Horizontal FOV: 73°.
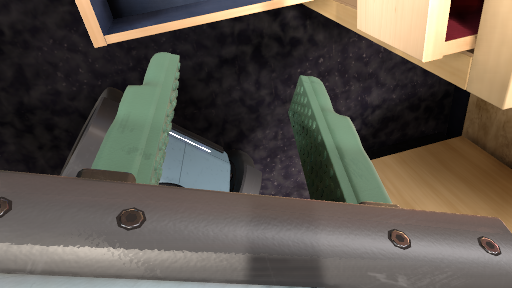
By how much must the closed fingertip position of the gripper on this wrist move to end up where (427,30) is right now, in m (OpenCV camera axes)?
(0.130, -0.055, 0.095)

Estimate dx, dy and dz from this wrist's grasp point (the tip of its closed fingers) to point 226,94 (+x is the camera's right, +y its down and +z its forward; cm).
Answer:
(-9.7, -15.0, 107.3)

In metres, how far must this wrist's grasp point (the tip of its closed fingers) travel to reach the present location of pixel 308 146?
0.046

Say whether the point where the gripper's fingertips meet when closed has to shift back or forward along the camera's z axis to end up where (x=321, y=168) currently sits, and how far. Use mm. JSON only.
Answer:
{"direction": "back", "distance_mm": 38}

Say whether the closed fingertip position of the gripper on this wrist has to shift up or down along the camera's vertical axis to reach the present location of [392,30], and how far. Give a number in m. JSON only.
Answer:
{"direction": "up", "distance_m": 0.069}

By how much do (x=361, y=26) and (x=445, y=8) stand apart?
0.339 feet

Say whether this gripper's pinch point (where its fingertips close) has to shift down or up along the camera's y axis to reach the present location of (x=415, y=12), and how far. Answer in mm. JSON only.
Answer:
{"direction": "up", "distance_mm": 71}

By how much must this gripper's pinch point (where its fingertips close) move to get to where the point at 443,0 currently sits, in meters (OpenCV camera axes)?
(0.136, -0.073, 0.086)

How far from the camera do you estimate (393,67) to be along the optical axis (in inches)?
51.84

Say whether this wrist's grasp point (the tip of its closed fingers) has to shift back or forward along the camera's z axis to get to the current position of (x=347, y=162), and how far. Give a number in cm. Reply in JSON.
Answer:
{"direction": "back", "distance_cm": 4.6}

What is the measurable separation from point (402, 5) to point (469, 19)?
0.069 meters

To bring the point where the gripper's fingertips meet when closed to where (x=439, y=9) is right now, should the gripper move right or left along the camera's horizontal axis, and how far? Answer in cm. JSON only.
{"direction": "right", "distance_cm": 13.5}

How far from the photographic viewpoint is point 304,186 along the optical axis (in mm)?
1532

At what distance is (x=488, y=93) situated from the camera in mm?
256

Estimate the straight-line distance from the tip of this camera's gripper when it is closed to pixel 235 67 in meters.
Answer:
1.058

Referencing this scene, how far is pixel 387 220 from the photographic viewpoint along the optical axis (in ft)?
0.233

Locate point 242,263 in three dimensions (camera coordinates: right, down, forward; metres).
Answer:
(-0.002, 0.019, 0.056)

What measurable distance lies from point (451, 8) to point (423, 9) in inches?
4.06

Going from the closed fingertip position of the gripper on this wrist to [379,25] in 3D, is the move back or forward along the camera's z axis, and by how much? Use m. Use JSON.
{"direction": "forward", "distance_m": 0.154}

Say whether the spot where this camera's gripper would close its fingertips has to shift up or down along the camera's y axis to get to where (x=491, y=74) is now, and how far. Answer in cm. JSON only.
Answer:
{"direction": "up", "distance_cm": 2.5}
